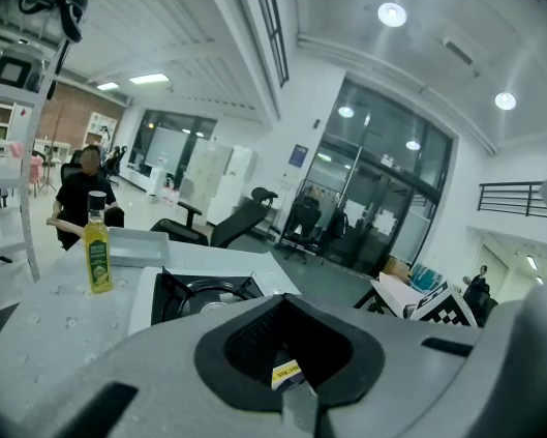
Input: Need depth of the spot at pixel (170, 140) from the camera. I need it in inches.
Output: 151.5 in
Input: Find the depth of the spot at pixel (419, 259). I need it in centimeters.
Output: 302.9 cm
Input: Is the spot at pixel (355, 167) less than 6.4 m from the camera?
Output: yes
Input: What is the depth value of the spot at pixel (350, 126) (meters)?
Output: 3.110 m
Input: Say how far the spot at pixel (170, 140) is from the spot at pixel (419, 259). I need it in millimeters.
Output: 7562 mm
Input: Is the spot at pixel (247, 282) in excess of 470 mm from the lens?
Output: no
